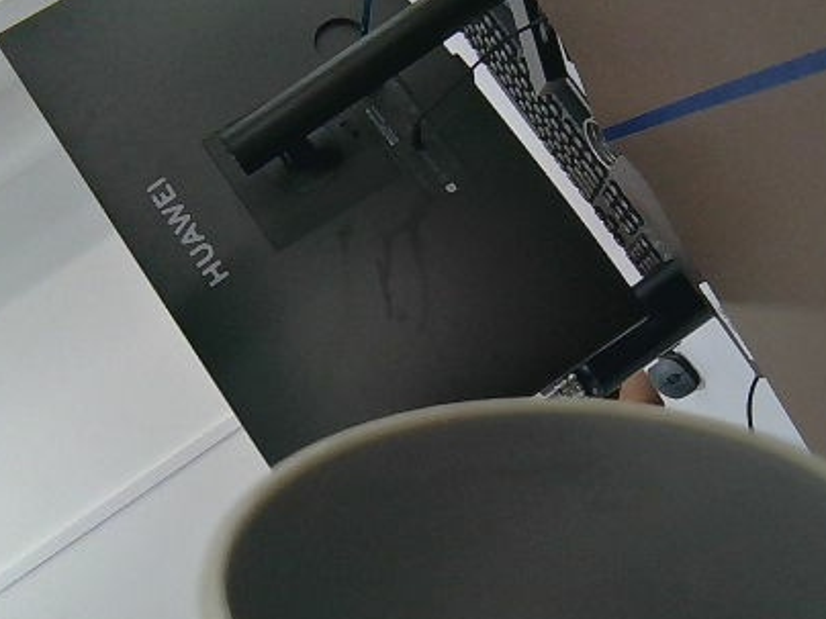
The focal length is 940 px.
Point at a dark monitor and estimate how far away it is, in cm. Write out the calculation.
Position in the image: (371, 274)
Edges: (156, 286), (467, 86)
Span in pixels = sqrt((467 - 156)^2 + (286 - 86)^2) = 370 px
True span ≈ 30.7 cm
Distance = focal length * true span / span in pixels = 940 * 30.7 / 370 = 78.0 cm
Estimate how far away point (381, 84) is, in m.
0.731
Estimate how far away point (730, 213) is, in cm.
59.8
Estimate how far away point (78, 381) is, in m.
2.473
